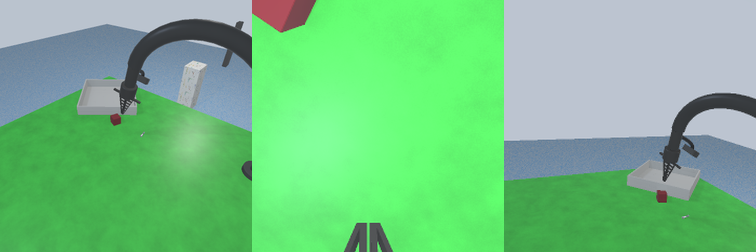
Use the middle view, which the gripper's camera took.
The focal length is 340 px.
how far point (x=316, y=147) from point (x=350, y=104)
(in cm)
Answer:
5.1 centimetres
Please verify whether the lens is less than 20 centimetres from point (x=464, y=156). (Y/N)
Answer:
N
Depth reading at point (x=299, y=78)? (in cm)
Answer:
26.4 centimetres
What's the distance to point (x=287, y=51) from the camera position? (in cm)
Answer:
25.7 centimetres
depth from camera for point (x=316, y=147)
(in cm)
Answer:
28.7 centimetres
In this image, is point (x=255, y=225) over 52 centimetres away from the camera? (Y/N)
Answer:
N
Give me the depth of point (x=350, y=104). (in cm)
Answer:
26.4 centimetres
